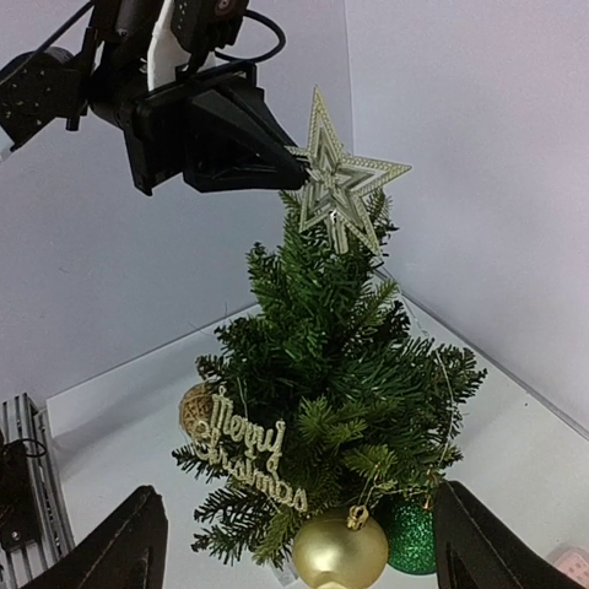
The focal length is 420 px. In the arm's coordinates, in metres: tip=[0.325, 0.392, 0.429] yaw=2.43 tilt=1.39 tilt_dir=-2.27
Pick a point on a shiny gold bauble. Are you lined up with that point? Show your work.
Shiny gold bauble: pixel (336, 557)
Going straight down, the gripper lands: below the picture
Gap right in the picture: about 0.009 m
Gap up in the picture: about 0.031 m
Picture right, in the arm's axes = (cos(yaw), sin(yaw)) = (cos(2.43), sin(2.43)) = (-0.757, 0.653)
Picture up, in the arm's axes = (-sin(yaw), cos(yaw)) = (-0.653, -0.757)
Move = gap right * picture right + gap up * picture up = 0.009 * (-0.757, 0.653) + 0.031 * (-0.653, -0.757) = (-0.027, -0.018) m
New position = tip + move = (0.325, 0.392) + (-0.027, -0.018) = (0.298, 0.374) m
Distance to move = sqrt((-0.027)^2 + (-0.018)^2) = 0.032 m
Lined up (within 0.02 m)? 0.032 >= 0.02, so no
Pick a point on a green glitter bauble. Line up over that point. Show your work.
Green glitter bauble: pixel (406, 524)
Going straight down, the gripper lands: below the picture
Gap right in the picture: about 0.057 m
Gap up in the picture: about 0.062 m
Picture right, in the arm's axes = (cos(yaw), sin(yaw)) = (cos(2.43), sin(2.43)) = (-0.757, 0.653)
Picture up, in the arm's axes = (-sin(yaw), cos(yaw)) = (-0.653, -0.757)
Move = gap right * picture right + gap up * picture up = 0.057 * (-0.757, 0.653) + 0.062 * (-0.653, -0.757) = (-0.084, -0.010) m
New position = tip + move = (0.325, 0.392) + (-0.084, -0.010) = (0.241, 0.382) m
Distance to move = sqrt((-0.084)^2 + (-0.010)^2) = 0.085 m
Lined up already (within 0.02 m)? 0.085 >= 0.02, so no
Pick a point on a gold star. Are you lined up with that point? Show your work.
Gold star: pixel (341, 178)
Going straight down, the gripper lands: below the picture
Gap right in the picture: about 0.024 m
Gap up in the picture: about 0.156 m
Picture right, in the arm's axes = (cos(yaw), sin(yaw)) = (cos(2.43), sin(2.43)) = (-0.757, 0.653)
Picture up, in the arm's axes = (-sin(yaw), cos(yaw)) = (-0.653, -0.757)
Move = gap right * picture right + gap up * picture up = 0.024 * (-0.757, 0.653) + 0.156 * (-0.653, -0.757) = (-0.120, -0.102) m
New position = tip + move = (0.325, 0.392) + (-0.120, -0.102) = (0.205, 0.290) m
Distance to move = sqrt((-0.120)^2 + (-0.102)^2) = 0.157 m
Lined up (within 0.02 m)? 0.157 >= 0.02, so no
